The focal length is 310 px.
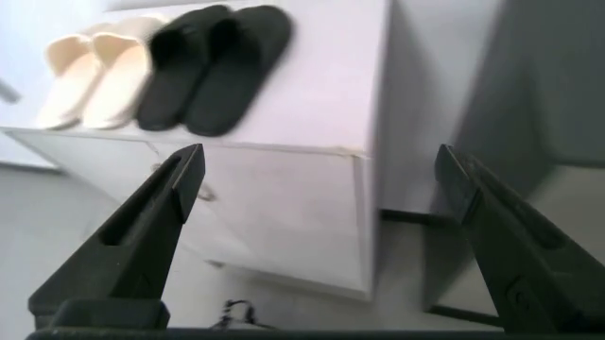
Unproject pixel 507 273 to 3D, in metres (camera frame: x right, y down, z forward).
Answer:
(0.057, 0.029, 0.083)

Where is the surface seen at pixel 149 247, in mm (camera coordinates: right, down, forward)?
(-40, 21, 81)

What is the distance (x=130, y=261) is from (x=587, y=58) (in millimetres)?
507

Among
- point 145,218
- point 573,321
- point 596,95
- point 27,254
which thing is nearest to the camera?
point 573,321

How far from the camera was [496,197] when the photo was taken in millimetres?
94

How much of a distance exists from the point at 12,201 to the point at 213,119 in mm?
1566

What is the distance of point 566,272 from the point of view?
68 mm

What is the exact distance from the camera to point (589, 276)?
0.07m

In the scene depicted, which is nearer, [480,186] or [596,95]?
[480,186]

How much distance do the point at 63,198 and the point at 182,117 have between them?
1.30 metres

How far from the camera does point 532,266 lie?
73 millimetres

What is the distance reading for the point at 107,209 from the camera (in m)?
1.28

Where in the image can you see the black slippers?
[213, 61]

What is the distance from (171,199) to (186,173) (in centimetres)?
1.3

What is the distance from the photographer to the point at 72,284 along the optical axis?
0.07 m

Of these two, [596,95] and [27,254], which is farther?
[27,254]

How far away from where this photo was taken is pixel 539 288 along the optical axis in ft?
0.23

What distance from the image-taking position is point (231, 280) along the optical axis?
1117mm
